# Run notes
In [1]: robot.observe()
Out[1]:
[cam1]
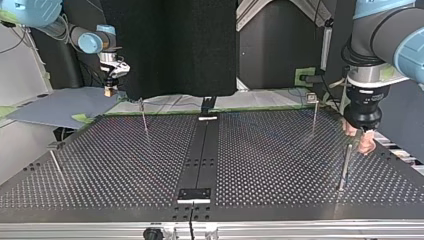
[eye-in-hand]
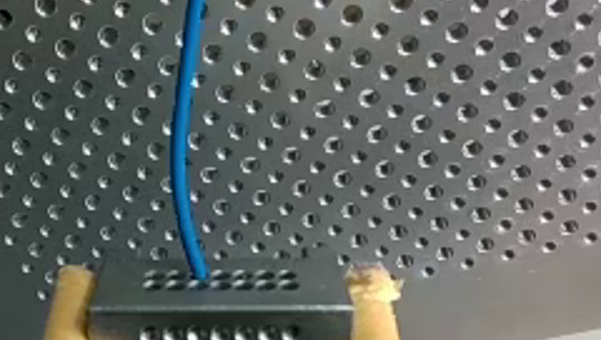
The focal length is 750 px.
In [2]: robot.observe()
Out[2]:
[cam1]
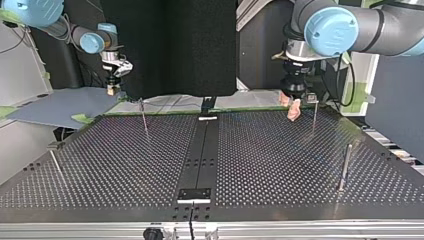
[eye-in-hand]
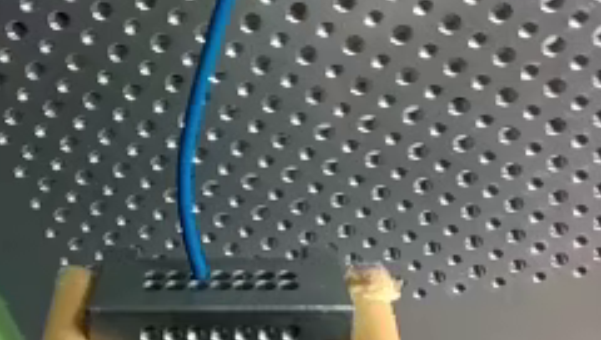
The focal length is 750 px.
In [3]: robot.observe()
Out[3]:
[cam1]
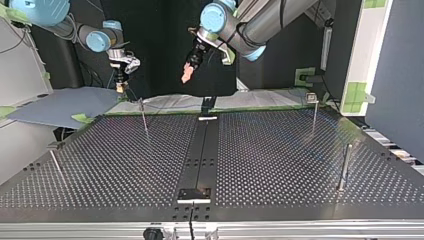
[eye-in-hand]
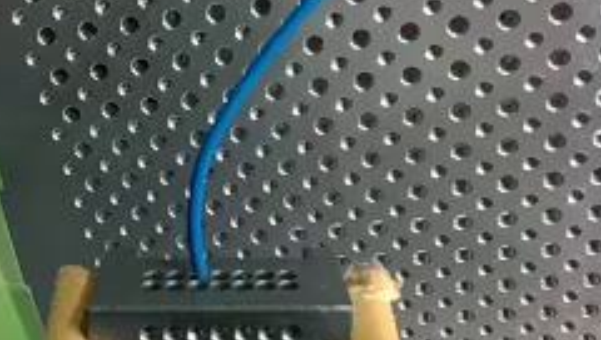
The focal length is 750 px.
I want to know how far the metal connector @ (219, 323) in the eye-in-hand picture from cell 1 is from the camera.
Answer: Roughly 4.4 inches.
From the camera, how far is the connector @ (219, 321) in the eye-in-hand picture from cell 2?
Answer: The depth is 4.4 inches.
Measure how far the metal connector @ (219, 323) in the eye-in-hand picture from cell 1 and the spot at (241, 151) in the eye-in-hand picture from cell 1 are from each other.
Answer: 9.5 inches or so.
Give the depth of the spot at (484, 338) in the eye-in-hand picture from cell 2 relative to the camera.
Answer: 17.0 inches, roughly.
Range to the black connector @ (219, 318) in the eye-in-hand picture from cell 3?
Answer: It's 4.4 inches away.
